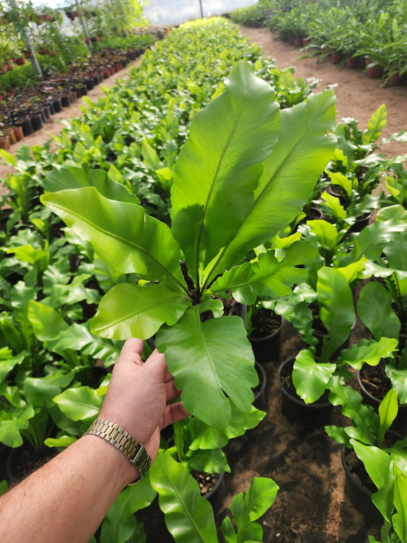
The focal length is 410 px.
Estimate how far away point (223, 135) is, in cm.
37.6
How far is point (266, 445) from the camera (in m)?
0.734
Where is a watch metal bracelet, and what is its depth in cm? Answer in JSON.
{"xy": [122, 444], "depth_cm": 41.3}
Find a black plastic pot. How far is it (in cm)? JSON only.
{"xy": [360, 491], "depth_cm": 58.1}
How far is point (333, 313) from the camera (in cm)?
67.1
